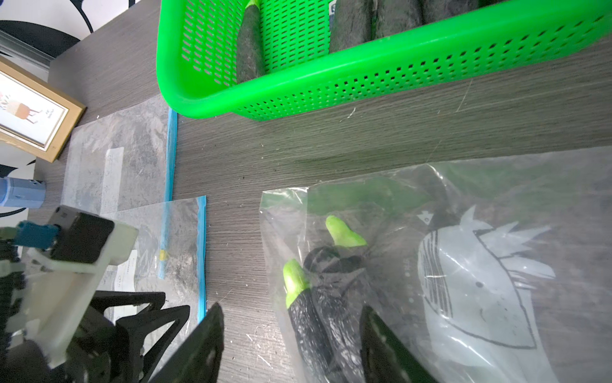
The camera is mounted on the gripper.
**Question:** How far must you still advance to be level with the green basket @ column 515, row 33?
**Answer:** about 57 millimeters

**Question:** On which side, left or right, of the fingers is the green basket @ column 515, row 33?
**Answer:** right

